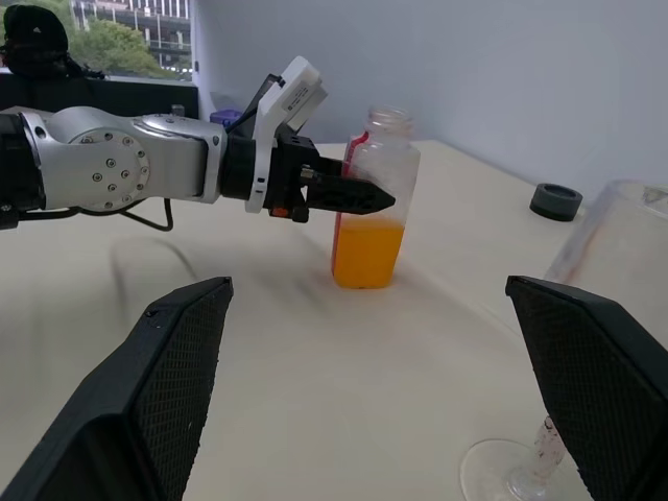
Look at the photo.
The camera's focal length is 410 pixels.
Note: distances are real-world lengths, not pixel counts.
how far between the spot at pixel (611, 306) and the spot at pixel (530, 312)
20 millimeters
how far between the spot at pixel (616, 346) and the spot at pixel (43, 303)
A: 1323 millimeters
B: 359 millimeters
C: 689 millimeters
B
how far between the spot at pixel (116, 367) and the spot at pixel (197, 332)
18 millimeters
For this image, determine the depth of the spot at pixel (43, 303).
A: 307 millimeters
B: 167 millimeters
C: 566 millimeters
A
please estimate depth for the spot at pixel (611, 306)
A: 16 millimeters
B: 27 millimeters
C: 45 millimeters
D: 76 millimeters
D
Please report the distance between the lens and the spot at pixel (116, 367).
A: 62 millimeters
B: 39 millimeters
A
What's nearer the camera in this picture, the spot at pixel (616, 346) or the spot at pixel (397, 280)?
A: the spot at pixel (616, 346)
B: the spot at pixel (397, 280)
A
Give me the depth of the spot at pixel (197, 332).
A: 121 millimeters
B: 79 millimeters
B
